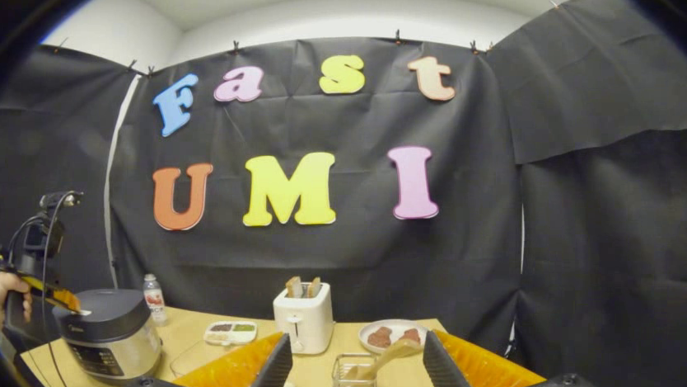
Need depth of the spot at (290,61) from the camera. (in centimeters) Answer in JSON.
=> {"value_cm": 111.1}
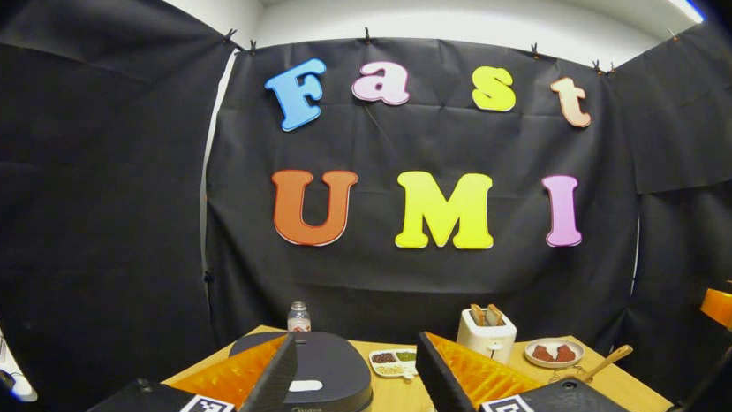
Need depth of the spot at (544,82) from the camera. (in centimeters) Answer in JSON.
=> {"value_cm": 89.0}
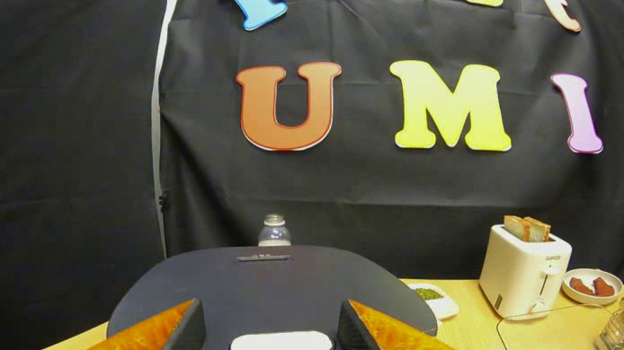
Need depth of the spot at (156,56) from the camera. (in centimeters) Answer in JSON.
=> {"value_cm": 78.8}
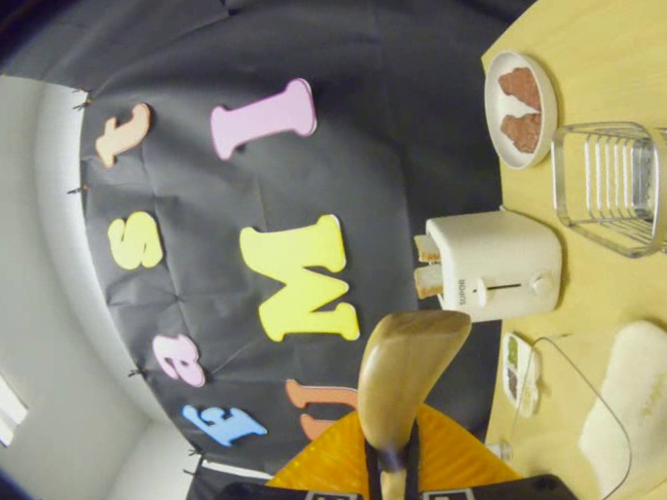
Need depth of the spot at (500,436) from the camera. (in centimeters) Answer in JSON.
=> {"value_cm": 59.2}
